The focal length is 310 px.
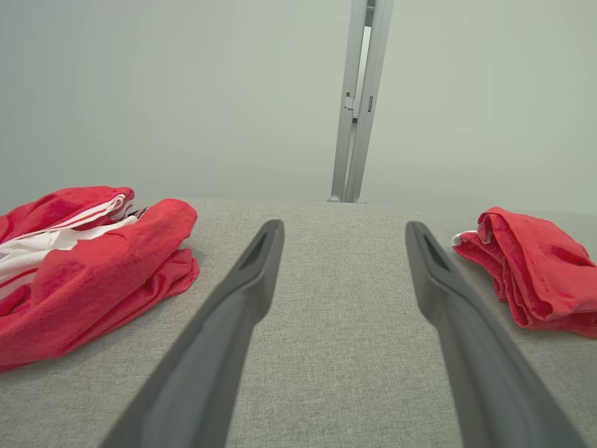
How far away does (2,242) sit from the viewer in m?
0.314

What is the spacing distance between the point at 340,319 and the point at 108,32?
2.317 ft

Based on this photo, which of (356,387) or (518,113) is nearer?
(356,387)

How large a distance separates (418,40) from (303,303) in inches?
24.88

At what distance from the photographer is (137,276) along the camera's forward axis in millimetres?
245

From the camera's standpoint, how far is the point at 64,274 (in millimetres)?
219

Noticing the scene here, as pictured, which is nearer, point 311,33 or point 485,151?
point 311,33

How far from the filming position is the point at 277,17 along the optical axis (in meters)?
0.604

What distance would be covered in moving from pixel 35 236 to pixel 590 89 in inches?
43.61

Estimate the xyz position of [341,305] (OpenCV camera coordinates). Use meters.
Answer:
(0.041, 0.075, 0.278)

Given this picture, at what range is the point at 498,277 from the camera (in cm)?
28.2

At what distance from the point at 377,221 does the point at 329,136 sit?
363mm

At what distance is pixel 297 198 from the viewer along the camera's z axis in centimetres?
80.3

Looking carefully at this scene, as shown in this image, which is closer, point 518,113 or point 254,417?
point 254,417

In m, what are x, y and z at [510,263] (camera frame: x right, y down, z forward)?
(0.194, 0.036, 0.255)

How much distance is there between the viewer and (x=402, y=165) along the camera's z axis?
2.481 feet

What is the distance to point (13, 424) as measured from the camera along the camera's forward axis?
196 millimetres

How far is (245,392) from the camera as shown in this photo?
0.215m

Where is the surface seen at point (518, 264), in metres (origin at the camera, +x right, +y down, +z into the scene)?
(0.200, 0.037, 0.252)

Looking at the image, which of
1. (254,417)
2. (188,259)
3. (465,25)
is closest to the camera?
(254,417)

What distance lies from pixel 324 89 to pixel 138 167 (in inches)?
18.42

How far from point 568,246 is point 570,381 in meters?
0.128

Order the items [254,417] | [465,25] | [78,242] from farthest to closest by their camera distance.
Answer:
1. [465,25]
2. [78,242]
3. [254,417]
